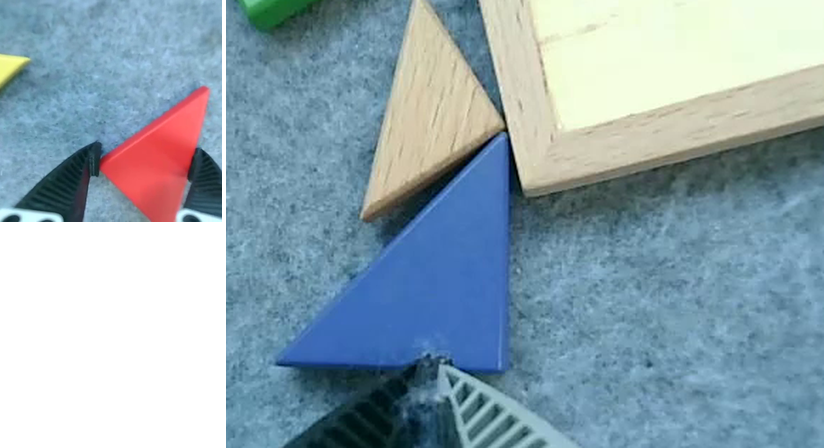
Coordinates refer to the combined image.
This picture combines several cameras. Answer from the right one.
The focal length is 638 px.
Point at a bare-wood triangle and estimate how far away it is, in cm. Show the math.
Pixel: (427, 111)
Opposite edges: (388, 102), (502, 130)
Apparent size = √((502 - 388)² + (130 - 102)²) = 117 px
Real size ≈ 2.3 cm
Depth = focal length × real size / apparent size = 638 × 2.3 / 117 = 12.5 cm
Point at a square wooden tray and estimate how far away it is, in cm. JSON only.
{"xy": [688, 122], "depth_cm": 11.6}
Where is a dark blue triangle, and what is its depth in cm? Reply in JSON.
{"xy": [425, 292], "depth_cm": 12.2}
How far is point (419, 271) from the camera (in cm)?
12.3
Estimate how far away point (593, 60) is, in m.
0.13
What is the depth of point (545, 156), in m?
0.12
